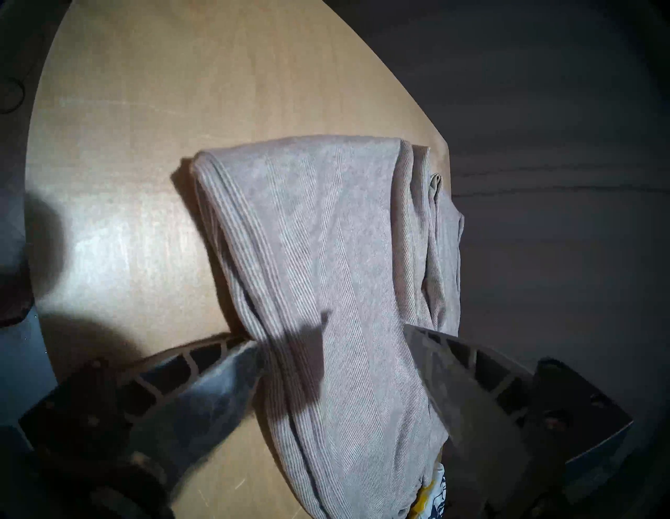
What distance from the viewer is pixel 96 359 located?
6.1cm

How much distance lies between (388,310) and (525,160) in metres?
0.948

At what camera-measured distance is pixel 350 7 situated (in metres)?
1.023

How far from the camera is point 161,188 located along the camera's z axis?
0.078m

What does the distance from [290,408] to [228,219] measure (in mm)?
92

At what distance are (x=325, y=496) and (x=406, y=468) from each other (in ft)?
0.675

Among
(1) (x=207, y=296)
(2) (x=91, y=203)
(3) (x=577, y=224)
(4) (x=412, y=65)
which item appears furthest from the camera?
(4) (x=412, y=65)

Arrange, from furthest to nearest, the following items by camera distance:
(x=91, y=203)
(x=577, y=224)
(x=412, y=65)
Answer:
(x=412, y=65) → (x=577, y=224) → (x=91, y=203)

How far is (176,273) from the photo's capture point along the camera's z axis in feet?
0.272

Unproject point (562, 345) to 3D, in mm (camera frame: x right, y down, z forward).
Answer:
(871, 327, 796)

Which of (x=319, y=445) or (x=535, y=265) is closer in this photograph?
(x=319, y=445)

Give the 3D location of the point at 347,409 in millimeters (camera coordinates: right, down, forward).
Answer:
(12, 103, 165)

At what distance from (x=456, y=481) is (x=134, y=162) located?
1.697m

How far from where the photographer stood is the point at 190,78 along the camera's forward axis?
0.269ft

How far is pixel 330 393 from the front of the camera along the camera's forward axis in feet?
0.479

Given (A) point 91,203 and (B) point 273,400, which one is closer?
(A) point 91,203

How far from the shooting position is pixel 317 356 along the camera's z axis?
130 mm

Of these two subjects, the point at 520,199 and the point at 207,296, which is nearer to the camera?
the point at 207,296

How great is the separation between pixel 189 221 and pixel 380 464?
0.787 feet

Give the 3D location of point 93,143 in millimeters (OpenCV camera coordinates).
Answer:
(-68, -33, 59)

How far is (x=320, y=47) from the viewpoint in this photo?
14.4 centimetres

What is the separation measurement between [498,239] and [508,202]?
0.461 feet

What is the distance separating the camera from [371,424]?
0.607 ft
